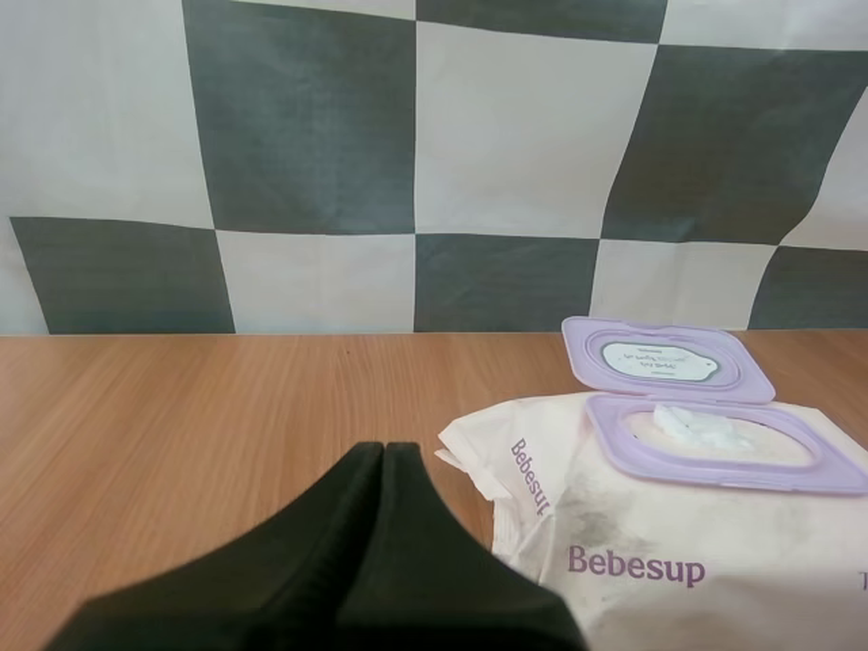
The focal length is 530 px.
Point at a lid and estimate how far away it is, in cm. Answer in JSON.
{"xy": [616, 356], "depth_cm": 29.8}
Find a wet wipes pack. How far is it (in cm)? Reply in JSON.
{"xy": [692, 509], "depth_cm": 19.7}
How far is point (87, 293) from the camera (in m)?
0.423
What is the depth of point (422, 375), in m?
0.399
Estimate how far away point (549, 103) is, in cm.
35.9
